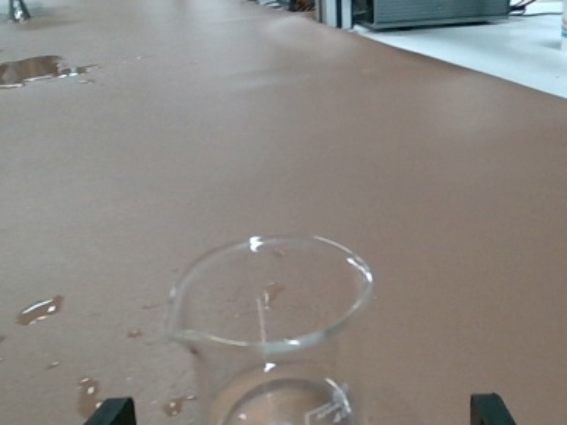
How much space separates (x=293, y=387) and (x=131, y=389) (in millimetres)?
61

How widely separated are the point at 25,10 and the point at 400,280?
3.525 ft

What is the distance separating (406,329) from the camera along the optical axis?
218 mm

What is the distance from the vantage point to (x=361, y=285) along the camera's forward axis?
0.25 m

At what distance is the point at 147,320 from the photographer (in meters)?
0.24

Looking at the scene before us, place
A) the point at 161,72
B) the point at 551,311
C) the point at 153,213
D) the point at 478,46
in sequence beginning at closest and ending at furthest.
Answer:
the point at 551,311, the point at 153,213, the point at 161,72, the point at 478,46

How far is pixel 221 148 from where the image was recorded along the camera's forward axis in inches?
16.18

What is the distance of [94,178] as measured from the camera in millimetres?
378

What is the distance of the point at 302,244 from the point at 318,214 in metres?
0.03

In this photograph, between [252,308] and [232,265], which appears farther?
[232,265]

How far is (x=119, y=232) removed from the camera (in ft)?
1.01

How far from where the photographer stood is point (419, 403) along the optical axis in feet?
0.60

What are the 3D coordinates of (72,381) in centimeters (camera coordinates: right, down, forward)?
(-7.4, 6.0, 21.0)

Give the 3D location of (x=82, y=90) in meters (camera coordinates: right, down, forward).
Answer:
(-0.201, -0.124, 0.590)

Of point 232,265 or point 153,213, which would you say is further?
point 153,213

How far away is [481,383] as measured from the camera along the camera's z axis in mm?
189

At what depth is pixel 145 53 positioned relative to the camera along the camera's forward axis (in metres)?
0.75

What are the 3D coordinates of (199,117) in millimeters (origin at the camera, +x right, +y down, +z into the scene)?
(-69, -79, 480)

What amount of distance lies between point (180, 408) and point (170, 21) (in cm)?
92.2

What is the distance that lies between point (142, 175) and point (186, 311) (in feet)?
0.53

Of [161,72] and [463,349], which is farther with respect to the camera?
[161,72]

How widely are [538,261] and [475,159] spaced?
0.13 meters

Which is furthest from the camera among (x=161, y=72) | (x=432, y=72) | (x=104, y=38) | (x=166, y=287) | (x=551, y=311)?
(x=104, y=38)
